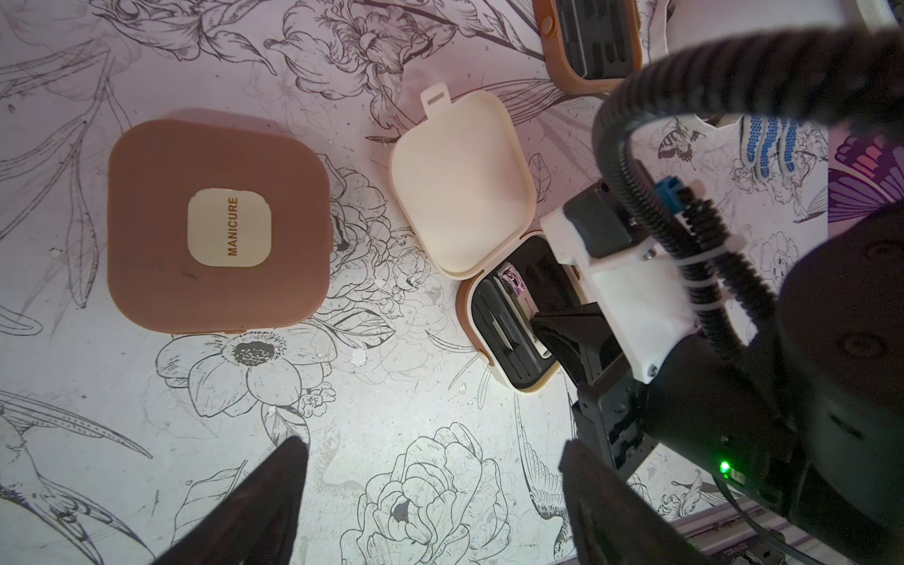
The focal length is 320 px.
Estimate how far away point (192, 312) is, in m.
0.17
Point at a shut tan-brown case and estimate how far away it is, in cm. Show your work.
Pixel: (215, 229)
Edge pixels: (220, 127), (220, 331)
Apparent size = 331 − 127 = 204 px
True size ≈ 10.8 cm
Depth = focal length × true size / apparent size = 320 × 10.8 / 204 = 16.9 cm
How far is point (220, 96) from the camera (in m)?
0.20
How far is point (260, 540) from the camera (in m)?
0.07
